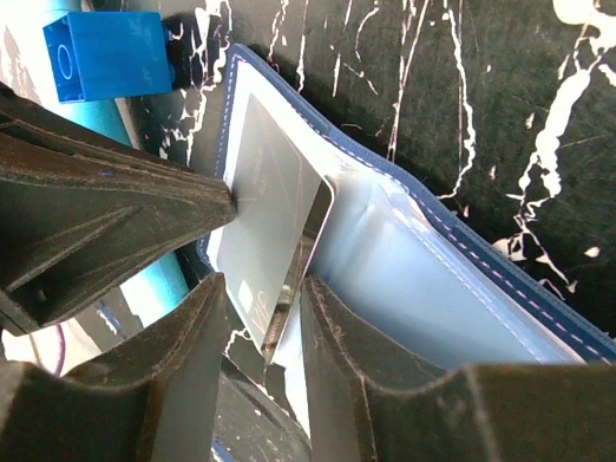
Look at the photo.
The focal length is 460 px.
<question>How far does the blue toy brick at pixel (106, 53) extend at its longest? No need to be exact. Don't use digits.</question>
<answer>five centimetres</answer>
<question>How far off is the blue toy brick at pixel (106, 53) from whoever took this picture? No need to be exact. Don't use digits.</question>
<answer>eighteen centimetres</answer>
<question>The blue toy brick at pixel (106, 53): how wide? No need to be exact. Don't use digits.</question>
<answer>three centimetres</answer>
